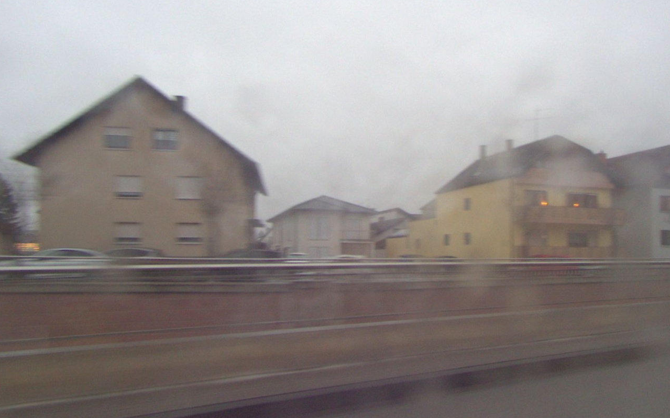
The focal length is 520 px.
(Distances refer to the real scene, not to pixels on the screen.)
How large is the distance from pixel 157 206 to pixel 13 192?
50.2ft

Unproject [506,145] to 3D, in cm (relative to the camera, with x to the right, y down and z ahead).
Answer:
(1453, -511, 4354)

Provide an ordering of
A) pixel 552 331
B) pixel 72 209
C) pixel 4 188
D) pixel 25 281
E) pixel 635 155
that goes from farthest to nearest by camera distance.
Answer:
pixel 635 155 > pixel 72 209 > pixel 4 188 > pixel 552 331 > pixel 25 281

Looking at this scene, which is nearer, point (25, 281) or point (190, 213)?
point (25, 281)

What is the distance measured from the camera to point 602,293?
25.6ft

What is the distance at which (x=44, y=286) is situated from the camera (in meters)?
4.36

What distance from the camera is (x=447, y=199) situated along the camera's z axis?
46244mm

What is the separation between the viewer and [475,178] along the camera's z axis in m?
42.4

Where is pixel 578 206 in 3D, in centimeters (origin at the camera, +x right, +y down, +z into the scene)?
(1776, -17, 3722)

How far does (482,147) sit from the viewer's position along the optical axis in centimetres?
4633

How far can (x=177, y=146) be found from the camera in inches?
1242

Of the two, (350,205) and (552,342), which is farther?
(350,205)

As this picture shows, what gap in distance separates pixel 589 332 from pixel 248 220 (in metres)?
34.3

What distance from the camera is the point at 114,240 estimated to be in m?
30.9

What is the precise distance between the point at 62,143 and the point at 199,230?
928cm

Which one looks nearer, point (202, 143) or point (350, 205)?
point (202, 143)

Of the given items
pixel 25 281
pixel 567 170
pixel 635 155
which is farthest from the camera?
pixel 635 155

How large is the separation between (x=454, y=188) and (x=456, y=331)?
40160 millimetres

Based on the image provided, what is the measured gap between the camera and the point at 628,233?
42709 millimetres

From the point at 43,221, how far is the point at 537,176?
3271 cm

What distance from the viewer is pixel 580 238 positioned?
129 feet

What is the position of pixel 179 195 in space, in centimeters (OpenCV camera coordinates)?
(-929, -74, 3134)

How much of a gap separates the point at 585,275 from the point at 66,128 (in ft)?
101
